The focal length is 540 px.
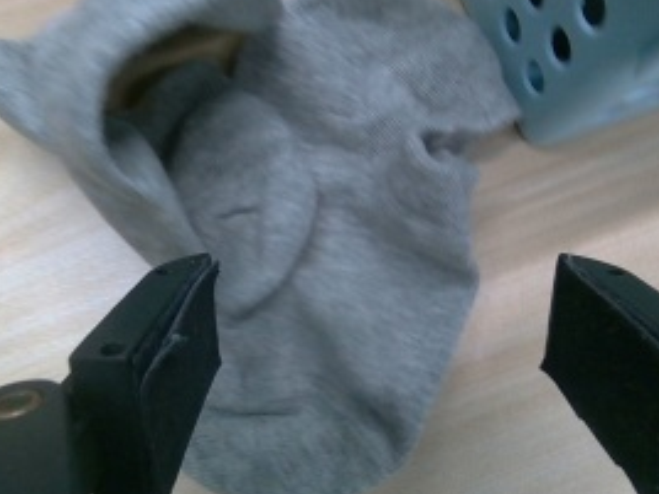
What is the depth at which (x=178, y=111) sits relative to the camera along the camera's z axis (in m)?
0.139

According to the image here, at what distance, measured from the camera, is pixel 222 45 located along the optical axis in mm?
135

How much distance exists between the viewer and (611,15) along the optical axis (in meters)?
0.104

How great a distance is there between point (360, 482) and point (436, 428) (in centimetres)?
2.5

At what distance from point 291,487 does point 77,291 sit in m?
0.078

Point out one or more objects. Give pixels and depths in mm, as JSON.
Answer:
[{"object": "grey sock", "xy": [303, 266], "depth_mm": 136}]

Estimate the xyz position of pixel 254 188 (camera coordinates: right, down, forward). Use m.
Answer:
(-0.019, -0.015, 0.134)

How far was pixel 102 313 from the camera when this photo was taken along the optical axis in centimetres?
14.5

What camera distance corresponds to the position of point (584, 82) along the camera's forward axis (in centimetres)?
12.0

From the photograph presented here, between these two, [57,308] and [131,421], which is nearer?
[131,421]

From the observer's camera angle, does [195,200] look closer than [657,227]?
Yes

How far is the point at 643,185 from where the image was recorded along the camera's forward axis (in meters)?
0.158

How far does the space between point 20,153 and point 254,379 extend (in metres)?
0.093

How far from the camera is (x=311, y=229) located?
13.6 centimetres

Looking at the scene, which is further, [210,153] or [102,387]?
[210,153]

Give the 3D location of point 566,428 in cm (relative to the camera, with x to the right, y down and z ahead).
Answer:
(6.6, 5.1, 14.8)

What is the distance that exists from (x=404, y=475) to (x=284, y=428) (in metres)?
0.040

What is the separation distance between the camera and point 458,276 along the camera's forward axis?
13.5 centimetres
